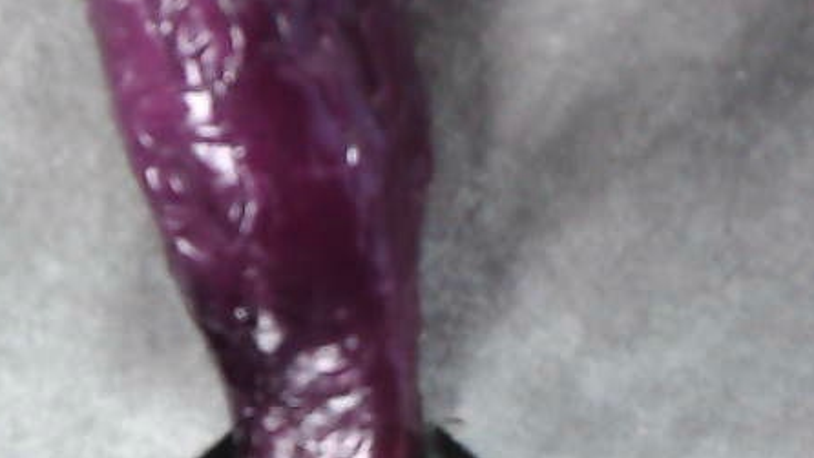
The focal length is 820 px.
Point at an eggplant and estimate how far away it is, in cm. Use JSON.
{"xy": [272, 126], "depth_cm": 8.3}
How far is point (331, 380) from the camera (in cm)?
10.0
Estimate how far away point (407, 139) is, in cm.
9.6
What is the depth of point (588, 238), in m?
0.12
